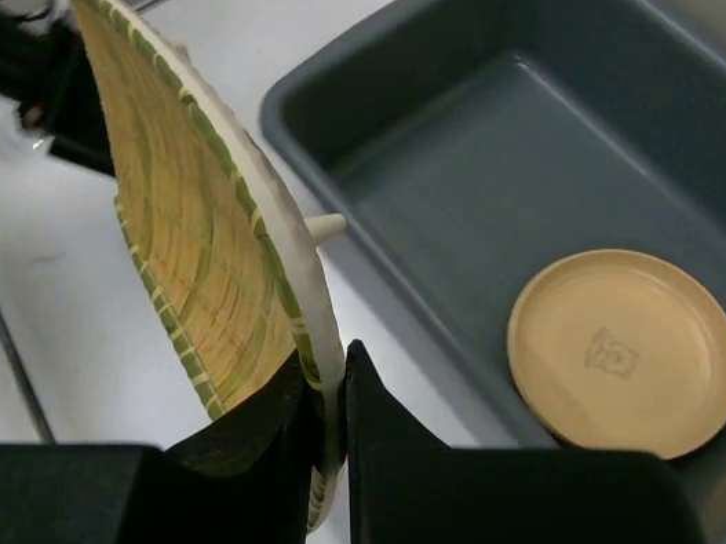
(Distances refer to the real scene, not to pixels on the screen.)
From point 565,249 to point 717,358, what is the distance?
167 mm

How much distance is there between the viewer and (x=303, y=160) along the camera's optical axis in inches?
18.11

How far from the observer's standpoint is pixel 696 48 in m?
0.469

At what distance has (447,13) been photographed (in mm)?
532

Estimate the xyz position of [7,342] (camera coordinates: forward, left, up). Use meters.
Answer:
(0.569, 0.383, -0.076)

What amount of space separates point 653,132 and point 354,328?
365 mm

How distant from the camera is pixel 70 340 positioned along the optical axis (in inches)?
22.23

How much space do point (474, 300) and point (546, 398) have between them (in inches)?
4.58

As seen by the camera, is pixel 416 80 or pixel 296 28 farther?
pixel 296 28

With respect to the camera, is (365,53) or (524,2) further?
(524,2)

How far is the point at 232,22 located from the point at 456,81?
1.010ft

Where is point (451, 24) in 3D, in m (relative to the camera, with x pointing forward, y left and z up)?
(0.548, -0.089, 0.250)

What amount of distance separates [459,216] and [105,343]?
1.309 ft

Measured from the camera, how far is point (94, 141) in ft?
1.318

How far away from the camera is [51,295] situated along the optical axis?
0.585 meters

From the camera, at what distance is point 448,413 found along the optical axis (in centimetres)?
51.5

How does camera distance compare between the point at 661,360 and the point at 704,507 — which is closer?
the point at 704,507

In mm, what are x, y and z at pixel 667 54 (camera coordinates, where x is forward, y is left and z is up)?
(492, -275, 197)

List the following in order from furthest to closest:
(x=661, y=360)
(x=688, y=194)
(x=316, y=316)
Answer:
(x=688, y=194) > (x=661, y=360) > (x=316, y=316)

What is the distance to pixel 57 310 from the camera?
0.577m

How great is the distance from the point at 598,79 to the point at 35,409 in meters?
0.677

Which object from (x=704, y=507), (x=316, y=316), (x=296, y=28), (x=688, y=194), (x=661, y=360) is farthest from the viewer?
(x=296, y=28)

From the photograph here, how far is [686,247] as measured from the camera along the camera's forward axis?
55.2cm
